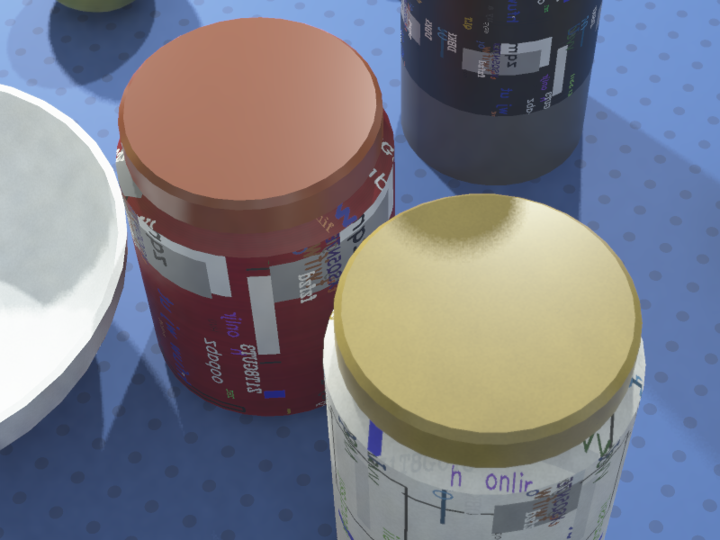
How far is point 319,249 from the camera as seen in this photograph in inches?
16.41

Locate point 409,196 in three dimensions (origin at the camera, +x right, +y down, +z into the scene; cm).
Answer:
(2.0, -2.9, 55.1)

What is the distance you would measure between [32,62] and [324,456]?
0.24 m

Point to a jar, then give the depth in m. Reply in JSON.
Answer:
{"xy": [251, 202], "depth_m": 0.399}

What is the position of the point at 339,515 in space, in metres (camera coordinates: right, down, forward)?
(-0.006, 0.071, 0.398)

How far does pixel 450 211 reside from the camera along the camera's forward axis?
35.7cm

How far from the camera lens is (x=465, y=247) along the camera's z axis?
13.76 inches

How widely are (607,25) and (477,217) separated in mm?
281

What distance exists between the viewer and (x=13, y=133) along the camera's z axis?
524 mm

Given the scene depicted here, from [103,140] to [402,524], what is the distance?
276mm

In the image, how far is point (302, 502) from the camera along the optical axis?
469 mm

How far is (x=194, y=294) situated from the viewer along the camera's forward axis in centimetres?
43.4

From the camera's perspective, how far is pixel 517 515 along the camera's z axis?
1.111ft

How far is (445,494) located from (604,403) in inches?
1.73

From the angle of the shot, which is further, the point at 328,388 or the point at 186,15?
the point at 186,15

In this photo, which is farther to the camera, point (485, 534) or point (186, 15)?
point (186, 15)

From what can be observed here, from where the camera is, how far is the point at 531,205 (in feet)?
1.17

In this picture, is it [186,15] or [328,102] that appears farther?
[186,15]
